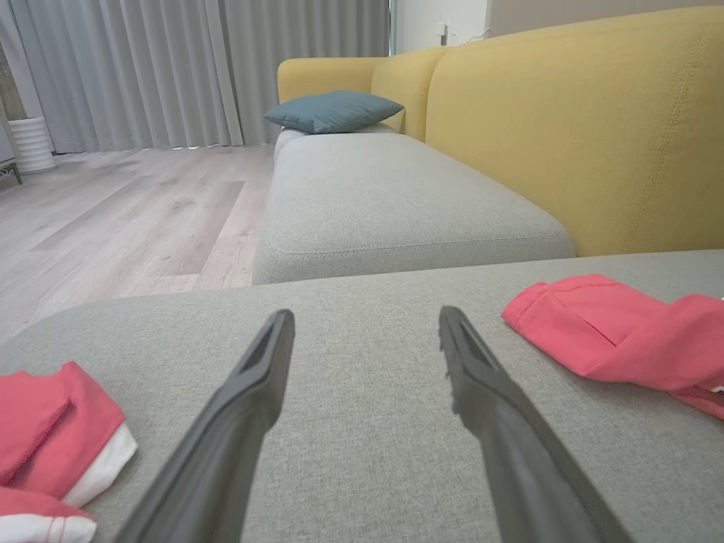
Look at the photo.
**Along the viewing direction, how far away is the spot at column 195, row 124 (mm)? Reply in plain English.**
The distance from the camera to the spot at column 195, row 124 is 3381 mm.

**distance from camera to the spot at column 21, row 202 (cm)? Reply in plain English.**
Relative to the camera, the spot at column 21, row 202 sits at a depth of 198.0 cm.

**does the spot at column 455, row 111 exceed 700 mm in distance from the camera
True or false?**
True.

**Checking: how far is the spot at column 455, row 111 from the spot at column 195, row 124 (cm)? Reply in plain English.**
The real-world distance between the spot at column 455, row 111 and the spot at column 195, row 124 is approximately 292.6 cm.

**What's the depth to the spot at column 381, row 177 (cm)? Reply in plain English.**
From the viewpoint of this photo, the spot at column 381, row 177 is 81.8 cm away.

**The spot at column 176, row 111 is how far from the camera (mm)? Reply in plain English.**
Seen from the camera, the spot at column 176, row 111 lies at a depth of 3316 mm.

